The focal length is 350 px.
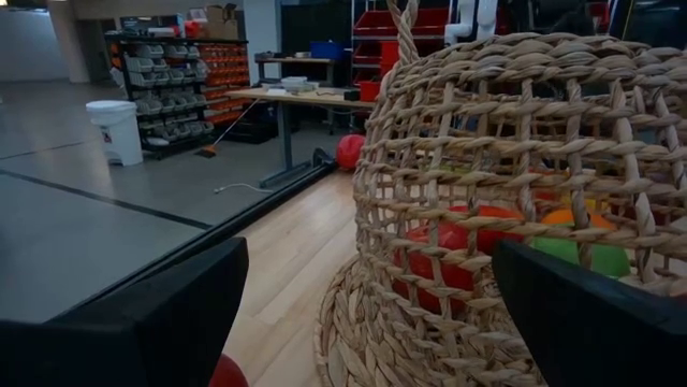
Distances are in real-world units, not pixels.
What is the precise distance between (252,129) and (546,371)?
157.51 inches

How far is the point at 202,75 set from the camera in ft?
11.72

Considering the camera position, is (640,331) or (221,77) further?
(221,77)

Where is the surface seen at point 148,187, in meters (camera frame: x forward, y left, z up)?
(2.641, 1.512, 0.065)

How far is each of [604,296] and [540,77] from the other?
11.4 cm

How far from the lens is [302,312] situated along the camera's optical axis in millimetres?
332

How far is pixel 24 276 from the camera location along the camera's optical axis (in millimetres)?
1643

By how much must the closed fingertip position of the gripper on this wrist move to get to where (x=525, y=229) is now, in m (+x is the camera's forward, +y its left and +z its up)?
(0.034, -0.064, 0.005)

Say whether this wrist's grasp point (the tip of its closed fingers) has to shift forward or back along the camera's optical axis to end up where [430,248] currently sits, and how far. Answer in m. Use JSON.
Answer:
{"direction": "forward", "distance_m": 0.061}

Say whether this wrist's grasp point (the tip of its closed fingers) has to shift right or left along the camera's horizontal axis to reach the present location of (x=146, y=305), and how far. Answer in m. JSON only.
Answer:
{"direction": "left", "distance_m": 0.046}

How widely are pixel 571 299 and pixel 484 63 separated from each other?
12.3 cm

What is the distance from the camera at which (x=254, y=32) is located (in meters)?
4.19

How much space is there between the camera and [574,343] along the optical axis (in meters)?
0.08

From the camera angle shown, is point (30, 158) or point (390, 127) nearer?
point (390, 127)

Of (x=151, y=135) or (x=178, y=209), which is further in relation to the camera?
(x=151, y=135)

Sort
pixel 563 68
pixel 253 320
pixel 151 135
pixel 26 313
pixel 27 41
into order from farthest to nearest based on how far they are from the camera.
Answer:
1. pixel 27 41
2. pixel 151 135
3. pixel 26 313
4. pixel 253 320
5. pixel 563 68

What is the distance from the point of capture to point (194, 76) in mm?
3520

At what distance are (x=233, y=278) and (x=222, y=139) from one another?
13.454 feet

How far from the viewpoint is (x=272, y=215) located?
52.5cm

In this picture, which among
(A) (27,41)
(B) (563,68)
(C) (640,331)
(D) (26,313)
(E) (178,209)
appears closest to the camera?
(C) (640,331)

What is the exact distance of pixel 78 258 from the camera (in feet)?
5.88

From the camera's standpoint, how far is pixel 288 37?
416.3 centimetres

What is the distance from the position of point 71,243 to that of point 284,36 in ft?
10.67

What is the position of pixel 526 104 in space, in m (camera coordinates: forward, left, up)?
(0.148, -0.077, 0.039)

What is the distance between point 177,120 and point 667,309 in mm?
3893

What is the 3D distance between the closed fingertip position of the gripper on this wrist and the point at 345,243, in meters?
0.35

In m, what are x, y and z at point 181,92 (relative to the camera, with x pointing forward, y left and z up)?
(3.475, 1.654, 1.036)
